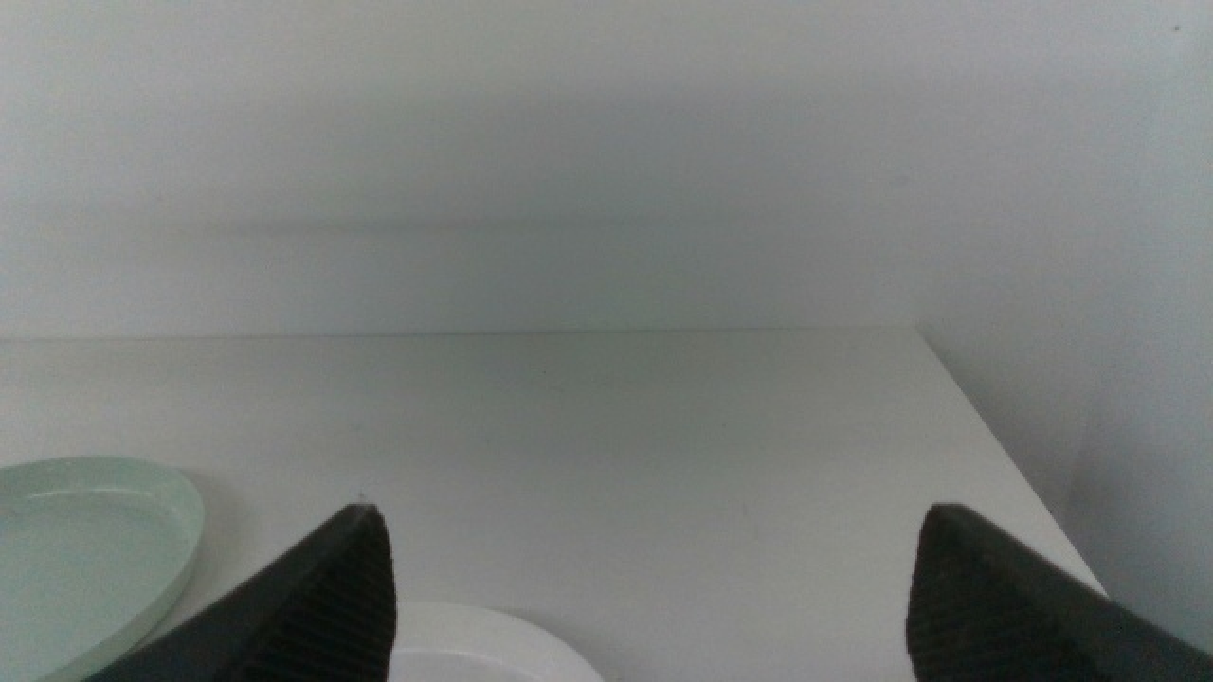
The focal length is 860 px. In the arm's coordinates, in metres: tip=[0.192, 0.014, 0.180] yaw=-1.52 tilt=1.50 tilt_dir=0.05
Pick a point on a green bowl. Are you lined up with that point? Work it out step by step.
Green bowl: at (78, 540)
Spot straight below the gripper: below the picture
Error right in the picture ~ -0.270 m
Error up in the picture ~ 0.254 m
Picture right, in the arm's axes = (cos(yaw), sin(yaw)) = (cos(-1.52), sin(-1.52)) = (0.051, -0.999)
Picture up, in the arm's axes = (-sin(yaw), cos(yaw)) = (0.999, 0.051)
Move = error right * picture right + error up * picture up = -0.270 * (0.051, -0.999) + 0.254 * (0.999, 0.051) = (0.240, 0.283) m
New position = tip + move = (0.192, 0.014) + (0.240, 0.283) = (0.432, 0.297) m
Distance to move = sqrt(0.240**2 + 0.283**2) = 0.371 m
Lined up (within 0.02 m)? 0.371 >= 0.02, so no
